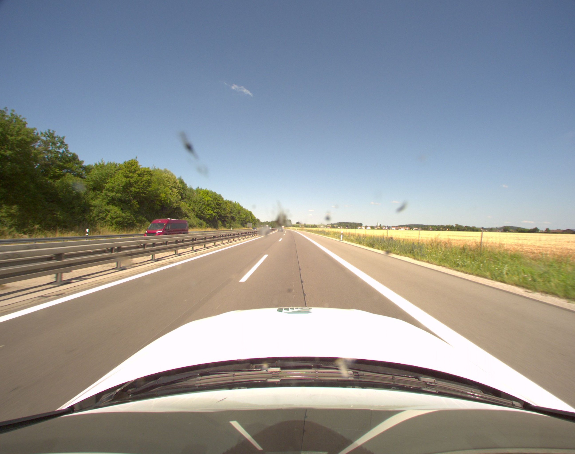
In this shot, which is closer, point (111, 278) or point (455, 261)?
point (111, 278)

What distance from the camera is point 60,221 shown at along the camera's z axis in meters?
22.6

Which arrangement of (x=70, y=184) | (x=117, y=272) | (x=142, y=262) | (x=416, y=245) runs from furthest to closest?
(x=70, y=184) > (x=416, y=245) > (x=142, y=262) > (x=117, y=272)

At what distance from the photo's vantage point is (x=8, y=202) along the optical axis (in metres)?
19.7

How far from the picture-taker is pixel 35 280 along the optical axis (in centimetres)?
620

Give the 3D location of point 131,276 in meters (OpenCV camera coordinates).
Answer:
(-5.17, 1.63, 6.96)

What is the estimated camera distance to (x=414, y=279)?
601 cm

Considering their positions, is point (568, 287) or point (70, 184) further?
point (70, 184)

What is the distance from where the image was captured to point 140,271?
25.9 feet

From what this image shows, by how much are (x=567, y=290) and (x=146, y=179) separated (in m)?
42.0

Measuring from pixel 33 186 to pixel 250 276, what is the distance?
89.5 feet

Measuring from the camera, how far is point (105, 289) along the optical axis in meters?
5.64

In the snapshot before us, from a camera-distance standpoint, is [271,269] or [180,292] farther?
[271,269]

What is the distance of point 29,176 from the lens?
2164 centimetres

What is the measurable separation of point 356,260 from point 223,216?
245 ft

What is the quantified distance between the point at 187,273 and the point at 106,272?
9.29 feet

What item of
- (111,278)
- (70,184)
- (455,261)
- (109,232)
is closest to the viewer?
(111,278)

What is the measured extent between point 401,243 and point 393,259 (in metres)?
4.61

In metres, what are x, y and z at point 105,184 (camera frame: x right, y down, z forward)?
(-25.10, -5.49, 29.00)

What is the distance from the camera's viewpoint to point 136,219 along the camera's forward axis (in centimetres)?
3406

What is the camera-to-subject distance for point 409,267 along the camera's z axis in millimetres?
7804

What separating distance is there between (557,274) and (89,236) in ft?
101

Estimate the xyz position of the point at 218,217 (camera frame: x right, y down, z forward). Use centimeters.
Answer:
(-2602, -279, 7636)
